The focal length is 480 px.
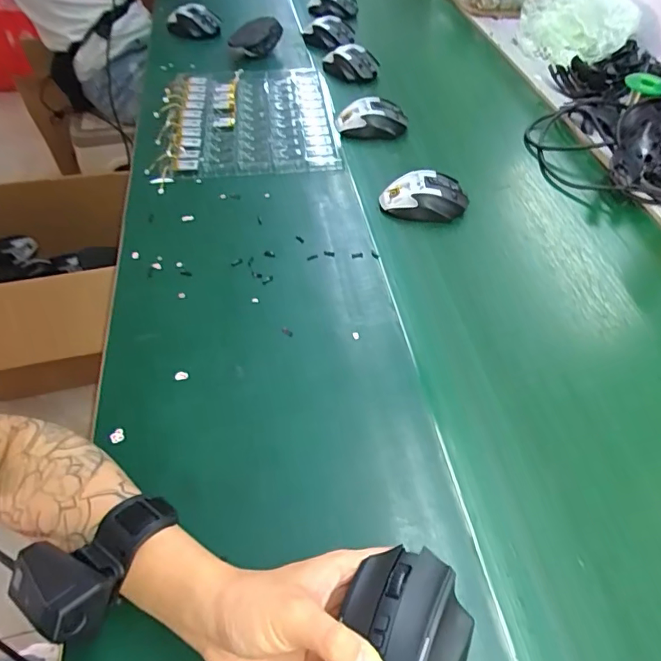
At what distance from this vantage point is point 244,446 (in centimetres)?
42.9

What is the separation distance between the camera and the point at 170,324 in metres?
0.511

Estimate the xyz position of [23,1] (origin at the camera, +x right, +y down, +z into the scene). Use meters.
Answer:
(-0.680, -0.737, 1.135)

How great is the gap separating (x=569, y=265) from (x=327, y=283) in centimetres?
30.3

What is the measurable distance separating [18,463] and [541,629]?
0.396 metres

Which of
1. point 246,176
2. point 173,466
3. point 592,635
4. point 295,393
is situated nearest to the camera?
point 592,635

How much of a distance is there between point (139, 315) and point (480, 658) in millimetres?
433

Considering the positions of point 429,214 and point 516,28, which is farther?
point 516,28

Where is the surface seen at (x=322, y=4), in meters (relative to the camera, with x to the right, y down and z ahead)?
(-0.014, -0.727, 1.069)

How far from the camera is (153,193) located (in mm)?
661

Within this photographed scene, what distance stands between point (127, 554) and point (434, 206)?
50.2 cm

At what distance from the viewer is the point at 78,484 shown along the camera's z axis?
349 millimetres

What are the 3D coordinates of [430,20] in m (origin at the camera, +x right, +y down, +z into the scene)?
(0.256, -0.782, 1.186)

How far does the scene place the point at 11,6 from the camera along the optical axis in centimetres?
209.4

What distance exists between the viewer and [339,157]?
70.9 cm

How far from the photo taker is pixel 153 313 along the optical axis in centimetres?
52.1

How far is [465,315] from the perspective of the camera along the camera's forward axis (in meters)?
0.536

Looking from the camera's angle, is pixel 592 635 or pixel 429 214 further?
pixel 429 214

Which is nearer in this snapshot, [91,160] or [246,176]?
[246,176]

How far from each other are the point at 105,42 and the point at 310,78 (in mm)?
595

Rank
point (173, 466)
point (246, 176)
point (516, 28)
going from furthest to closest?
point (516, 28)
point (246, 176)
point (173, 466)

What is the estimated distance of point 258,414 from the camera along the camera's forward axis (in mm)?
448

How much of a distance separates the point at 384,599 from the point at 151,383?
0.296 m
